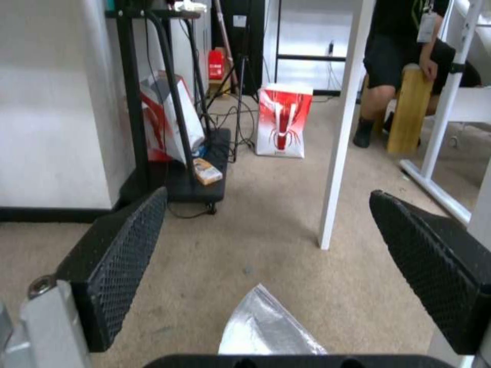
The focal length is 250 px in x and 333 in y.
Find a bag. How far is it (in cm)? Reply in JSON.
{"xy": [284, 104], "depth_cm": 139.9}
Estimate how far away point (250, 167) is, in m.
1.370
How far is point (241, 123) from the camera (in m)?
1.883
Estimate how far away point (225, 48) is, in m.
2.618
